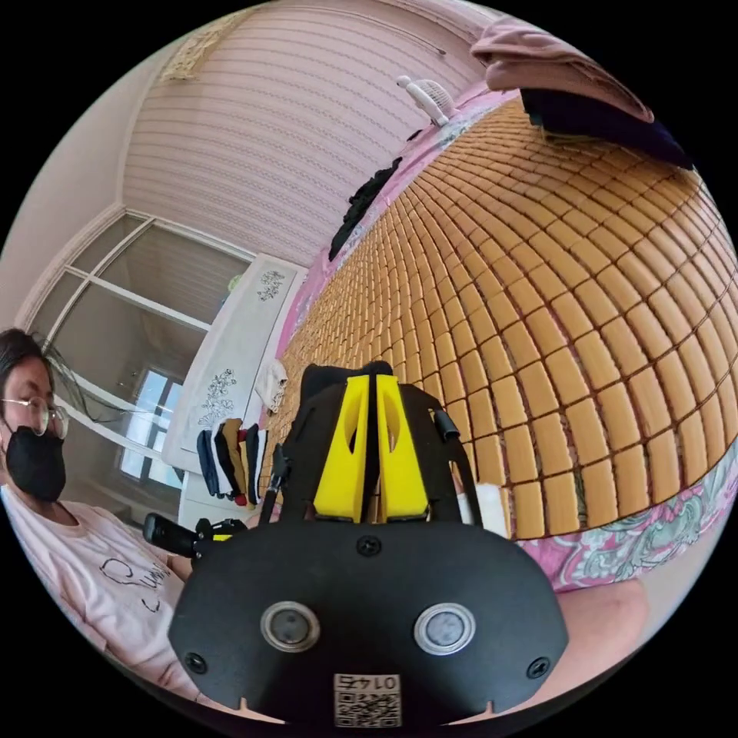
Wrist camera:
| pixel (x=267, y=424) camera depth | 86.5 cm |
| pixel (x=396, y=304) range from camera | 30.6 cm |
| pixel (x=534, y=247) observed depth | 13.3 cm |
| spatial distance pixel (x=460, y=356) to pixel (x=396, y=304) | 16.2 cm |
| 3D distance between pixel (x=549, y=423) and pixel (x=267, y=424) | 96.0 cm |
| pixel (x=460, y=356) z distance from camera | 17.7 cm |
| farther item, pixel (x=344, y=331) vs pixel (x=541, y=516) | Pixel (x=344, y=331) |
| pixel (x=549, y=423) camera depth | 10.1 cm |
